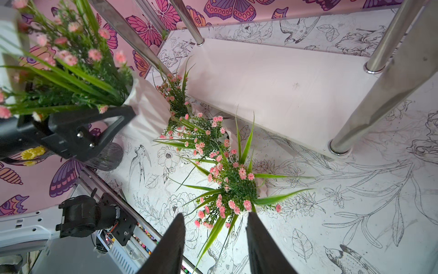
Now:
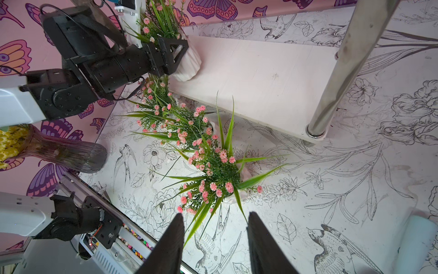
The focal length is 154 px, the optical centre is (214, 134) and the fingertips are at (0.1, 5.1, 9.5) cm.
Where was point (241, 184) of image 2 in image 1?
[259, 200]
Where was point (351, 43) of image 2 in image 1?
[395, 70]
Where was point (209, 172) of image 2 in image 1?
[227, 188]
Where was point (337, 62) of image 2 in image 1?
[375, 86]
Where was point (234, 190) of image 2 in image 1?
[252, 207]
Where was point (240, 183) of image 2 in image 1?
[257, 198]
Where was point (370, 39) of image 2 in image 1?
[422, 72]
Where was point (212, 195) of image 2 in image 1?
[229, 211]
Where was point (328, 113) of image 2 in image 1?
[357, 134]
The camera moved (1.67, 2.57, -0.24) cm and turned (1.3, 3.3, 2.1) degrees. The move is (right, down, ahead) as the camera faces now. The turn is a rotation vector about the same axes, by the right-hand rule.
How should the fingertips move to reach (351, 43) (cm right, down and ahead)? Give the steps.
Match in image 1: (395, 70)
Lens distortion: small
Corrected for the turn = (395, 70) rotated by (-1.3, -3.3, -2.1) degrees = (372, 72)
Parallax in y = 72 - 43 = 29 px
Pixels from centre = 72 - 134 = -62 px
Depth = (focal length * move down - pixels from centre * move ahead) / parallax = (154 * 2.57 - (-62) * (-0.24)) / 29 = (395.78 - 14.88) / 29 = 380.9 / 29 = 13.1 cm
Right of the camera ≈ 11.7 cm
Down from the camera ≈ -7.3 cm
From the fingertips = (right, down, depth) - fingertips = (11.7, -7.3, 13.1) - (0.1, 5.1, 9.5) = (11.6, -12.4, 3.6) cm
Would the fingertips close on that exact spot? no
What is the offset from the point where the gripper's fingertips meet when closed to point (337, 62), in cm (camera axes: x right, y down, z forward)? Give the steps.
Match in image 1: (375, 86)
Lens distortion: small, but non-square pixels can throw off triangulation
Estimated depth ≈ 15.7 cm
Right of the camera ≈ 12.6 cm
Down from the camera ≈ -6.8 cm
From the fingertips = (right, down, depth) - fingertips = (12.6, -6.8, 15.7) - (0.1, 5.1, 9.5) = (12.5, -11.9, 6.2) cm
Would the fingertips close on that exact spot? no
